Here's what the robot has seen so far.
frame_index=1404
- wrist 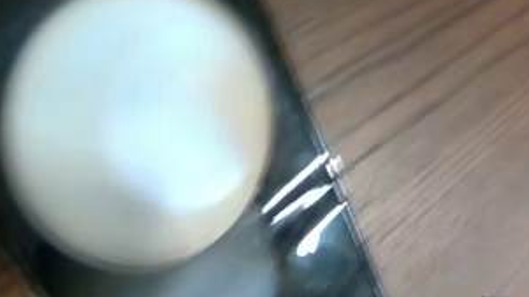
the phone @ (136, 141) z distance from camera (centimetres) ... 11
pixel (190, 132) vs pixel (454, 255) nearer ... pixel (190, 132)
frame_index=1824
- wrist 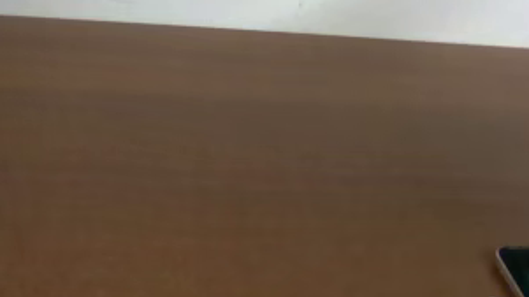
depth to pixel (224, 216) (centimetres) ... 37
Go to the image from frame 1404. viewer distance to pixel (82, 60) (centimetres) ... 10
